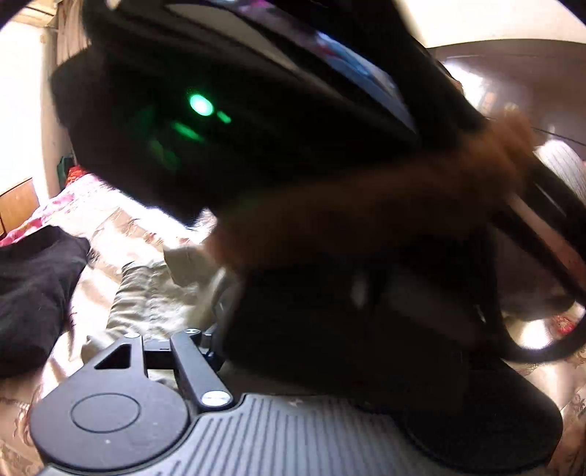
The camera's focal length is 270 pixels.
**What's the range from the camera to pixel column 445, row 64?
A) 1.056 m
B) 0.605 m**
A

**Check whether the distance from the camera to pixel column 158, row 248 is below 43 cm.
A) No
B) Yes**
B

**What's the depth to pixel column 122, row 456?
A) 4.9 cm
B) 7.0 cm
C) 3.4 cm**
C

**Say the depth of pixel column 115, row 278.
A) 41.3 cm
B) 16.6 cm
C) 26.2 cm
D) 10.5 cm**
C

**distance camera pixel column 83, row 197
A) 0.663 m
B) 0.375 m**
A

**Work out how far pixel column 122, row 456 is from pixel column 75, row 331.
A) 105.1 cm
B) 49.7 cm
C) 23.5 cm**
C

